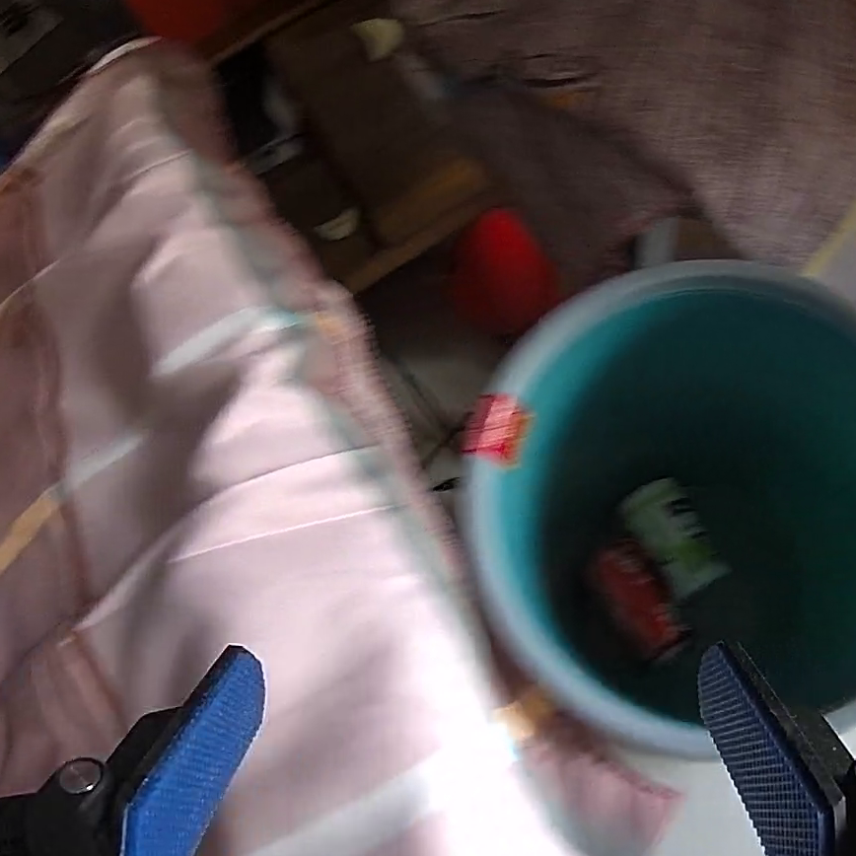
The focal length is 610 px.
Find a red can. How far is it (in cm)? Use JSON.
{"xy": [630, 591], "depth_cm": 43.2}
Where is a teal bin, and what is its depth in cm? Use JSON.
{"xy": [735, 381], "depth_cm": 33.7}
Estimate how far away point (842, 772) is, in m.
0.068
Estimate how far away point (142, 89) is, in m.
0.353
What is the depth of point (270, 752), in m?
0.176
